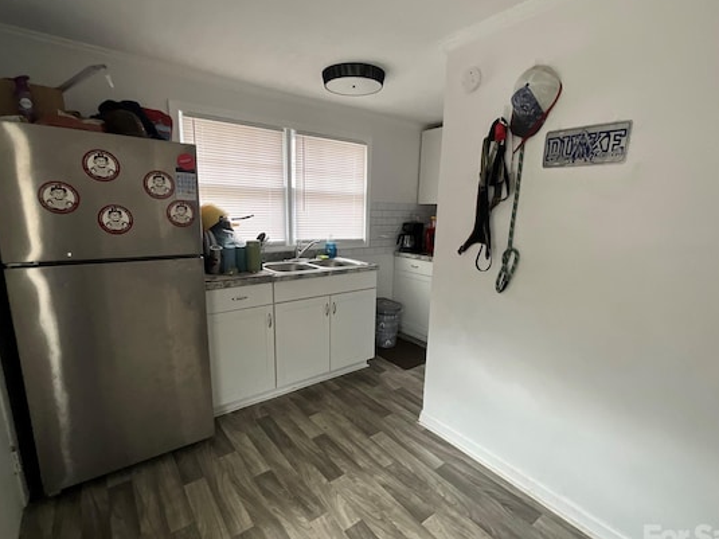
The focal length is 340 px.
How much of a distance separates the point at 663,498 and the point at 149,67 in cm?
347

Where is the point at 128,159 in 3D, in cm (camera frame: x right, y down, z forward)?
(-106, -50, 156)

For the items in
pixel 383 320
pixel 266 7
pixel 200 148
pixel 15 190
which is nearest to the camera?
pixel 15 190

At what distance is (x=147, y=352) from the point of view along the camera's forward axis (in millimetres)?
1708

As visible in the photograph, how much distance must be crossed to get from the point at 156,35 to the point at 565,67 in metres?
2.04

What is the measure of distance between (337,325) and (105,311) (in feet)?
5.12

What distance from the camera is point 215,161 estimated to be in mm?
2584

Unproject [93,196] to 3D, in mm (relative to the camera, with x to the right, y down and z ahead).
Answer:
(-1174, -316, 1494)

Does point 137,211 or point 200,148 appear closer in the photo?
point 137,211

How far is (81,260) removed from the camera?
1503 mm

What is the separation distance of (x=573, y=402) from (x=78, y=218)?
2323mm

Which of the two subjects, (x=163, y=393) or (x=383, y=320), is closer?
(x=163, y=393)

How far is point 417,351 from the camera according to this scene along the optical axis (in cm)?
339

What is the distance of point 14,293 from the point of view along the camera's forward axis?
1392 millimetres

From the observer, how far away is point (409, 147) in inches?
147

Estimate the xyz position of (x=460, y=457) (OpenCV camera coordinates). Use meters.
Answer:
(0.58, 1.08, 1.94)

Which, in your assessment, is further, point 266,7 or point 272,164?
point 272,164

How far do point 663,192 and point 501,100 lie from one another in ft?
2.61

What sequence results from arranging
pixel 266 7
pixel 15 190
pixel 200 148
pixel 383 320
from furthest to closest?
1. pixel 383 320
2. pixel 200 148
3. pixel 266 7
4. pixel 15 190

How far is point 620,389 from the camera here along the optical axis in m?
1.39

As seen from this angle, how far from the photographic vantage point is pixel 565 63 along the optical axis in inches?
57.6

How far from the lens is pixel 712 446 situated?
1.20m

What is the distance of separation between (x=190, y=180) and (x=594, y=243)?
6.17 ft
